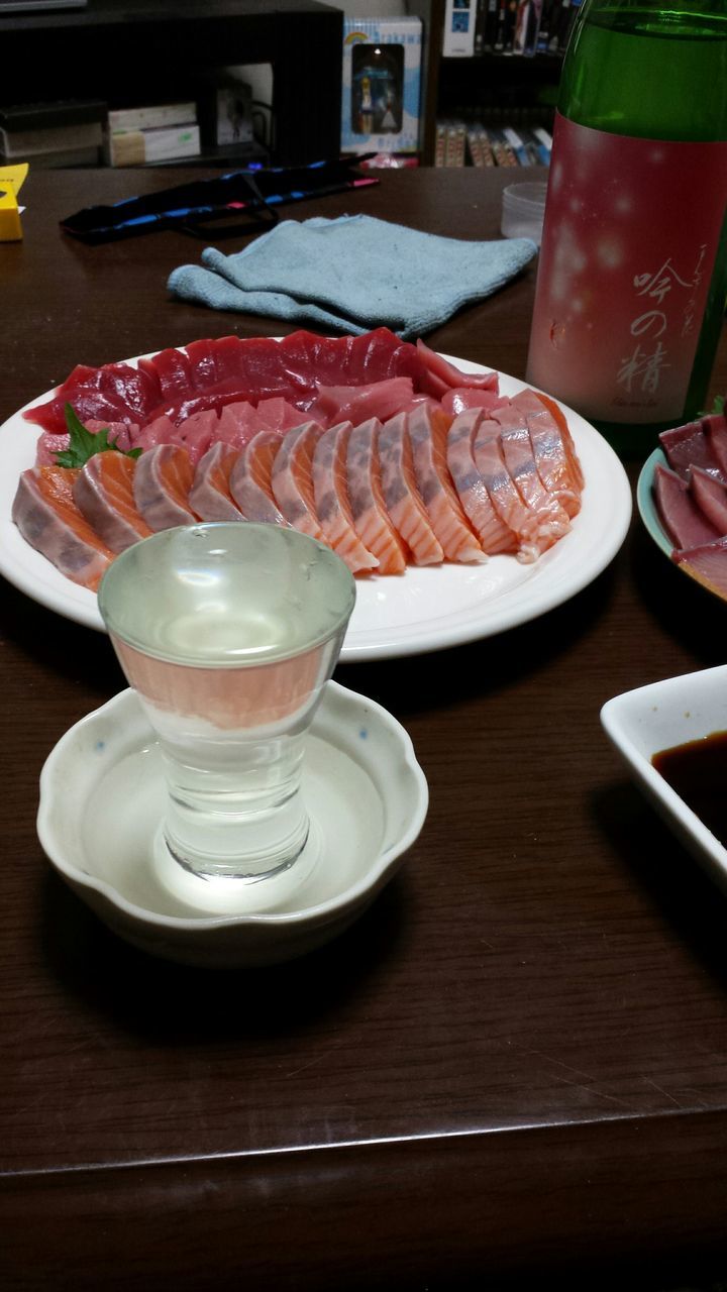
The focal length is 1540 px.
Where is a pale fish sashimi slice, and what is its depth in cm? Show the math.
Position in the image: (440, 485)
Opposite edges: (417, 407), (463, 562)
Size in the image = √((463 − 417)² + (562 − 407)²) = 162 px
Physical size ≈ 6.3 cm
Depth = focal length × physical size ÷ size in the image = 1540 × 6.3 ÷ 162 = 59.9 cm
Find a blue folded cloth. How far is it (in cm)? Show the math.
Position in the image: (352, 276)
Opposite edges: (169, 281), (523, 267)
Size in the image = √((523 − 169)² + (281 − 267)²) = 354 px
Physical size ≈ 19.7 cm
Depth = focal length × physical size ÷ size in the image = 1540 × 19.7 ÷ 354 = 85.7 cm
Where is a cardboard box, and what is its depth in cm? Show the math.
Position in the image: (381, 84)
Opposite edges: (378, 151), (385, 18)
Size in the image = √((385 − 378)² + (151 − 18)²) = 133 px
Physical size ≈ 14.9 cm
Depth = focal length × physical size ÷ size in the image = 1540 × 14.9 ÷ 133 = 172.5 cm
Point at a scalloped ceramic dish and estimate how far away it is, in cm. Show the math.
Position in the image: (231, 935)
Opposite edges: (41, 841), (422, 822)
Size in the image = √((422 − 41)² + (841 − 822)²) = 381 px
Physical size ≈ 10.7 cm
Depth = focal length × physical size ÷ size in the image = 1540 × 10.7 ÷ 381 = 43.2 cm
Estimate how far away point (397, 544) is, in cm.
57.6
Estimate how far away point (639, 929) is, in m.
0.450
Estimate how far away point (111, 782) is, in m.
0.447
